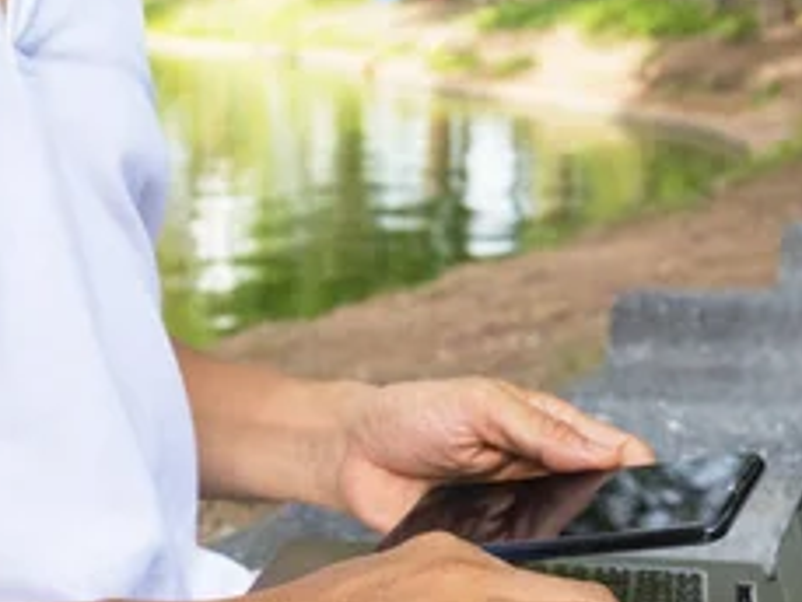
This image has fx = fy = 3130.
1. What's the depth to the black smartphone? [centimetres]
111.1 cm.
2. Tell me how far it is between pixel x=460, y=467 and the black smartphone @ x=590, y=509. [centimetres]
7.6 cm.
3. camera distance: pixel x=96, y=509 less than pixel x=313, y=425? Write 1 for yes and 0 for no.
1
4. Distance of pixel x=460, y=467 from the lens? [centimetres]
117.3 cm.
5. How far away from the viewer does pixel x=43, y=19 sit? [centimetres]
98.0 cm.
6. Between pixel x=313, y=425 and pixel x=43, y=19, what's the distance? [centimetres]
26.2 cm.
